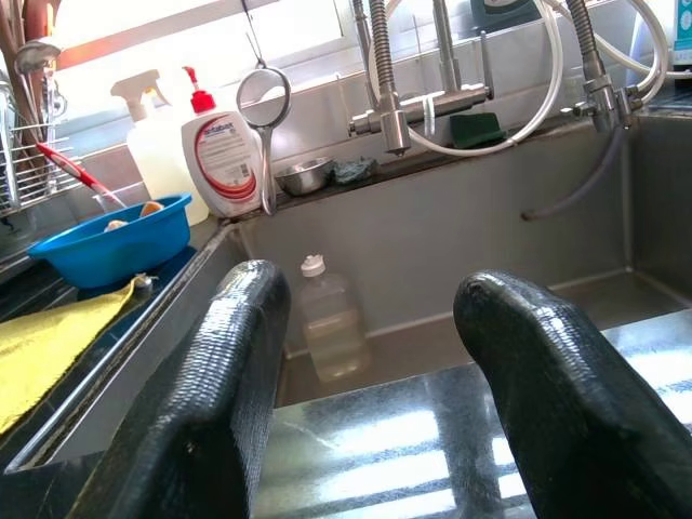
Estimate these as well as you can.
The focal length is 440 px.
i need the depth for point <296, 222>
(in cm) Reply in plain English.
From the viewpoint of this photo, point <296, 222> is 58.8 cm away.
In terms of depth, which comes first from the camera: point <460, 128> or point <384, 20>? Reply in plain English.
In the depth comparison of point <460, 128> and point <384, 20>, the closer one is point <384, 20>.
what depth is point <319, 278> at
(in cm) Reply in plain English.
The picture puts point <319, 278> at a depth of 54.8 cm.
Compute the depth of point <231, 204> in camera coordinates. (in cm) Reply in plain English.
In camera coordinates, point <231, 204> has a depth of 57.6 cm.
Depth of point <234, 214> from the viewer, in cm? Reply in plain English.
Point <234, 214> appears at a camera distance of 58.1 cm.
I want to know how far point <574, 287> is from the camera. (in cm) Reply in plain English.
From where the picture was taken, point <574, 287> is about 62.7 cm away.
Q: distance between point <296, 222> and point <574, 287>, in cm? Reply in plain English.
Between point <296, 222> and point <574, 287>, the distance is 40.8 cm.
